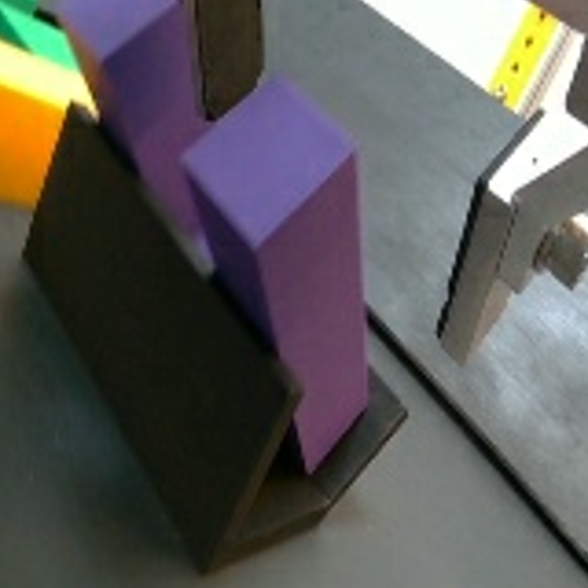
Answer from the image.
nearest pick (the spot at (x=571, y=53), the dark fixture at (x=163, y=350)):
The dark fixture at (x=163, y=350)
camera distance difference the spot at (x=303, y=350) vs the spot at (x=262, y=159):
0.9 inches
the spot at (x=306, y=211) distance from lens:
5.1 inches
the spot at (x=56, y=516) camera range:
5.6 inches
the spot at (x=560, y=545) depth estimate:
12.3 inches
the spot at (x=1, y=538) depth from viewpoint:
5.1 inches
